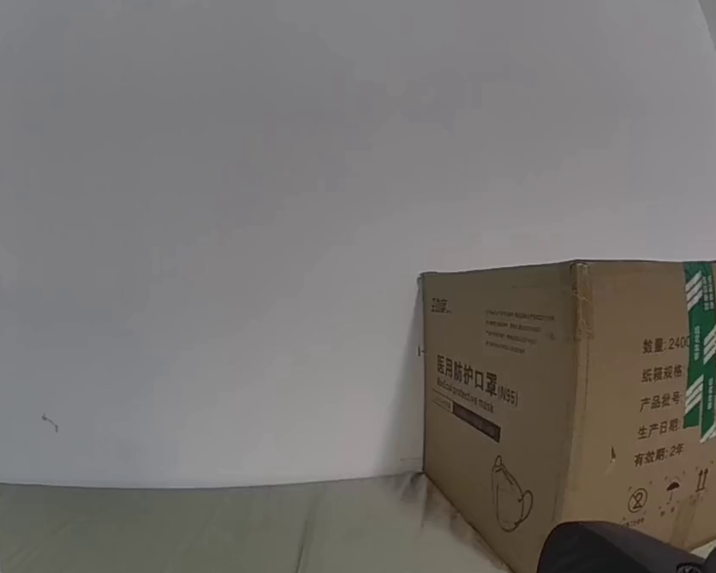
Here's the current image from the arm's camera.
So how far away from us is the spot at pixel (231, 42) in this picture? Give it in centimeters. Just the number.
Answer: 109.9
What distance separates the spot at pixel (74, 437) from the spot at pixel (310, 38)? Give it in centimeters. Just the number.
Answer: 116.3
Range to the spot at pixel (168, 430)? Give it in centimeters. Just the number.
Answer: 104.9
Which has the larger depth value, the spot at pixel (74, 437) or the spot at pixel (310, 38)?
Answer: spot at pixel (310, 38)
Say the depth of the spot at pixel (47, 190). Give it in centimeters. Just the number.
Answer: 99.1
